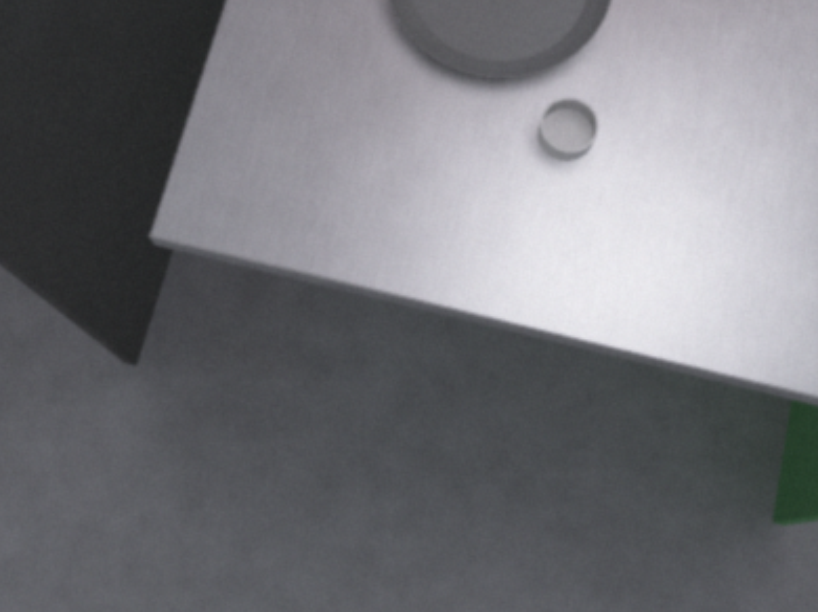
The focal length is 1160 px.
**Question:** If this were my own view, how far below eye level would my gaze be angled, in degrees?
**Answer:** ~77 deg

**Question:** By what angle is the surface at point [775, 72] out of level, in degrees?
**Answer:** ~0 deg

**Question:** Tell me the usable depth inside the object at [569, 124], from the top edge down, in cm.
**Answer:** ~2.2 cm

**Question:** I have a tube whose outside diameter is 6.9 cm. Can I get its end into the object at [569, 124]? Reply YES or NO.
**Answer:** NO

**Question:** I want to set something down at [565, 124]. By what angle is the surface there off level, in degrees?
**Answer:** ~0 deg

